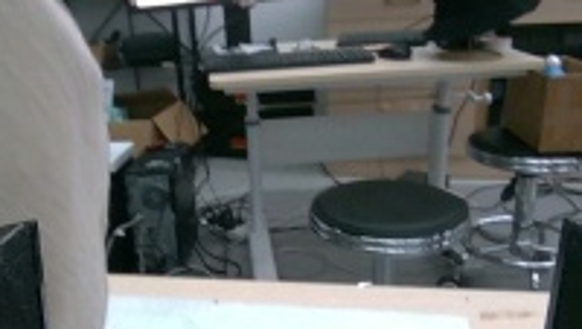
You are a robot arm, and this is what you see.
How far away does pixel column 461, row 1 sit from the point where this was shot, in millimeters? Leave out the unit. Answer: 1651
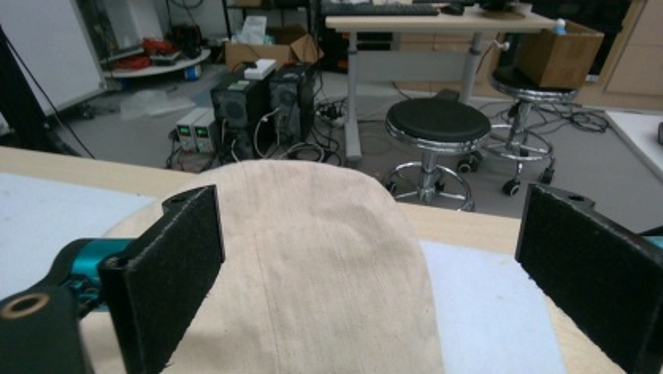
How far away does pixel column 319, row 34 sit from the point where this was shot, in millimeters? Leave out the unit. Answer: 2581
